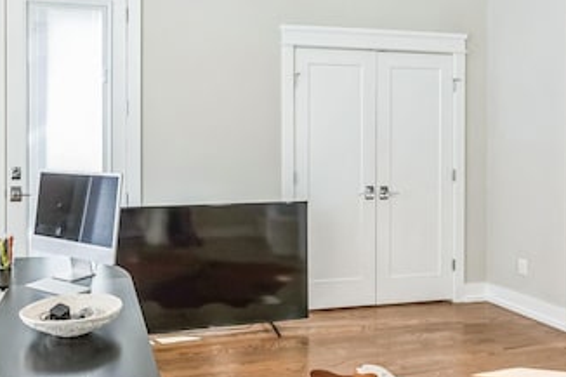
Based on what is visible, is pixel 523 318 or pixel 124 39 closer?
pixel 124 39

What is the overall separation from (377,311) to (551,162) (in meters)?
1.73

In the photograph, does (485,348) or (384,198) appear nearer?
(485,348)

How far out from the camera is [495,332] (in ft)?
14.2

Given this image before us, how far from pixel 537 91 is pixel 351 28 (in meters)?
1.50

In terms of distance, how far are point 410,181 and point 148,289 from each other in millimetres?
2371

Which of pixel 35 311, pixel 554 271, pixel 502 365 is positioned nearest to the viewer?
pixel 35 311

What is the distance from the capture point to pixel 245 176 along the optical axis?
4248 millimetres

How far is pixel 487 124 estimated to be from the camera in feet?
16.6

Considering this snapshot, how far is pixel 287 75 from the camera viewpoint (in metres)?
4.30

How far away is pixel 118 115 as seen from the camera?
12.5 ft

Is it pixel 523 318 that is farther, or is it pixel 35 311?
pixel 523 318

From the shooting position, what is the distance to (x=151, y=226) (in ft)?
11.8

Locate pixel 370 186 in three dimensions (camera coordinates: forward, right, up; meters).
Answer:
(4.67, 0.68, 0.02)

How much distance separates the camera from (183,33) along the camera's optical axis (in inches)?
156

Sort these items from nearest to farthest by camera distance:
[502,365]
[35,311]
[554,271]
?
1. [35,311]
2. [502,365]
3. [554,271]

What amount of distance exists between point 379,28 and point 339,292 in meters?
2.15

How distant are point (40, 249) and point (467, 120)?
3741 millimetres

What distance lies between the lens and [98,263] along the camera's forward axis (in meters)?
2.46

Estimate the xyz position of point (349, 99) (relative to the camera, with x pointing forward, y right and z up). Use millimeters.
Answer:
(4540, 515, 716)

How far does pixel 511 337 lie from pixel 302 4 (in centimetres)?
284

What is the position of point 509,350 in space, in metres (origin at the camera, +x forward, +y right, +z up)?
(3.97, 1.44, -1.04)

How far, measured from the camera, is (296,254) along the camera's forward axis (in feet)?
13.2
